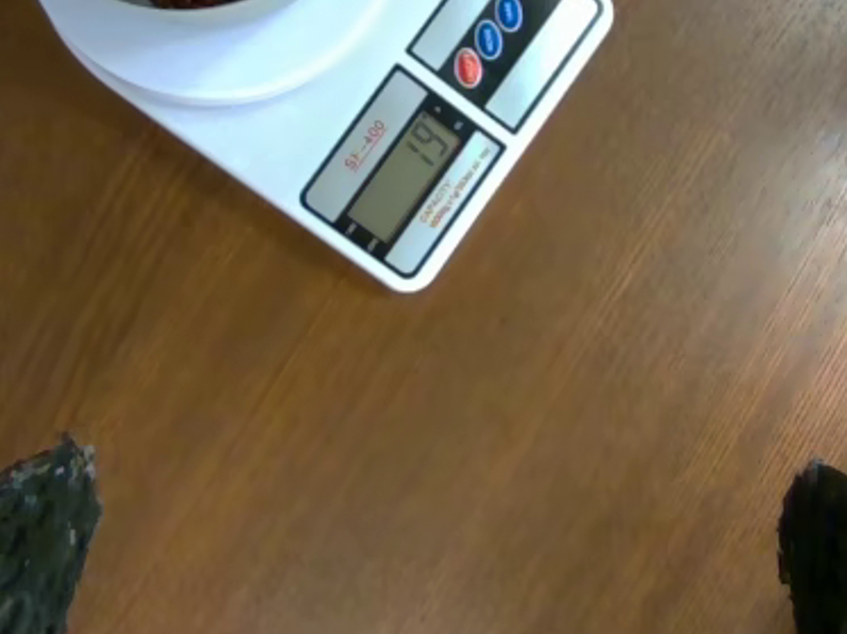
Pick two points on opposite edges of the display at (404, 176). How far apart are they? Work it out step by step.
Real span ≈ 5.1 cm
Edge pixels: (367, 228), (442, 125)
Span in pixels = √((442 − 367)² + (228 − 125)²) = 127 px
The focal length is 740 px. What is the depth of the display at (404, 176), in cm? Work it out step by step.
Depth = focal length × real span / span in pixels = 740 × 5.1 / 127 = 29.7 cm
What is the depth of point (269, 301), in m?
0.308
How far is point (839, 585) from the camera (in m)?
0.087
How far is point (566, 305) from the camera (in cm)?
31.7
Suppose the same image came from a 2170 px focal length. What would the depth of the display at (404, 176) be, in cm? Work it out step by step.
Depth = focal length × real span / span in pixels = 2170 × 5.1 / 127 = 87.1 cm
